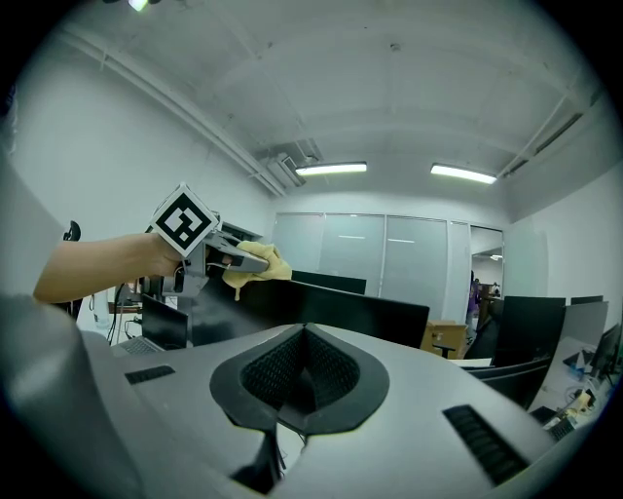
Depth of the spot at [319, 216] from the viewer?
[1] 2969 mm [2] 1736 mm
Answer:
[1] 2969 mm
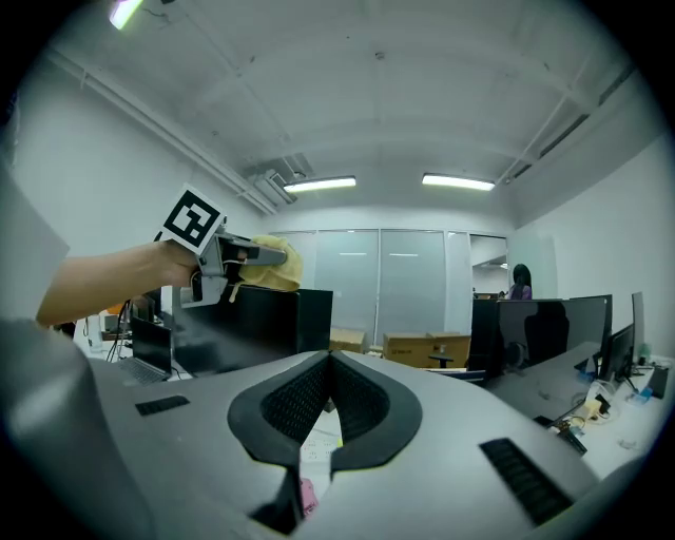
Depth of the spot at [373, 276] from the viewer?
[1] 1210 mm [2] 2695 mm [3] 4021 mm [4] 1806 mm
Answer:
[2] 2695 mm
